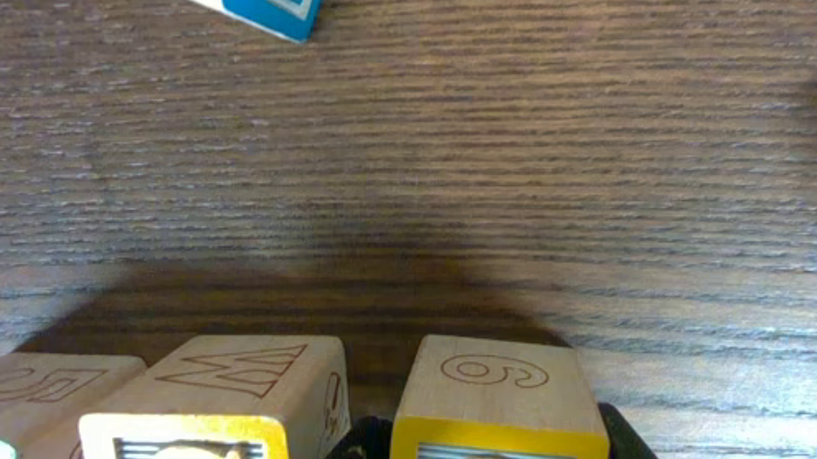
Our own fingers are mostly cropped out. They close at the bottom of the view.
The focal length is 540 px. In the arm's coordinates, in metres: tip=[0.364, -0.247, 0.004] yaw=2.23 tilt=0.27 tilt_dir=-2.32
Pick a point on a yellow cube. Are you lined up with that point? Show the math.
Yellow cube: pixel (499, 438)
Where the gripper would land: (467, 444)
Gap right in the image ≈ 0.006 m
Gap up in the image ≈ 0.012 m
Image right, in the arm's axes = (cos(yaw), sin(yaw)) = (cos(2.23), sin(2.23)) = (-0.612, 0.790)
Image up, in the arm's axes = (-sin(yaw), cos(yaw)) = (-0.790, -0.612)
Move = gap right * image right + gap up * image up = 0.006 * (-0.612, 0.790) + 0.012 * (-0.790, -0.612) = (-0.013, -0.003) m
Target = tip + move = (0.364, -0.247) + (-0.013, -0.003) = (0.351, -0.250) m
Distance to move = sqrt((-0.013)^2 + (-0.003)^2) = 0.013 m
Lined up (within 0.02 m)? 0.013 < 0.02, so yes
